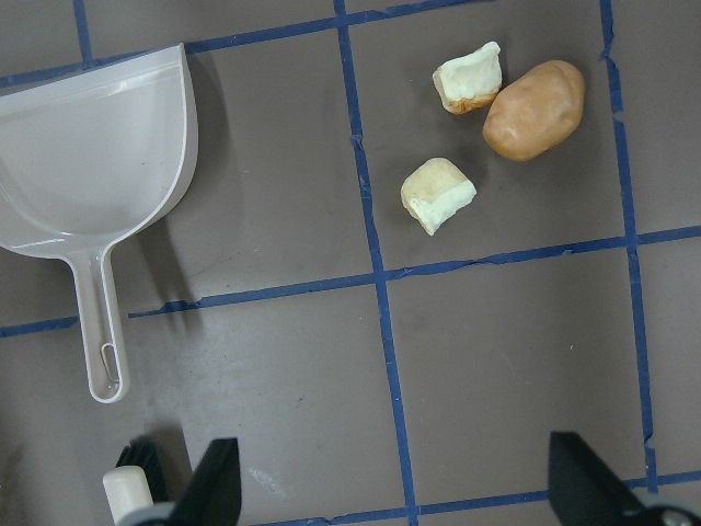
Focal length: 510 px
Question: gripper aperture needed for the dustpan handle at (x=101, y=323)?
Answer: 3.1 cm

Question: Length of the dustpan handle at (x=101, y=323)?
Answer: 12.6 cm

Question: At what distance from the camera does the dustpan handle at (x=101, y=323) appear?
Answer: 42.8 cm

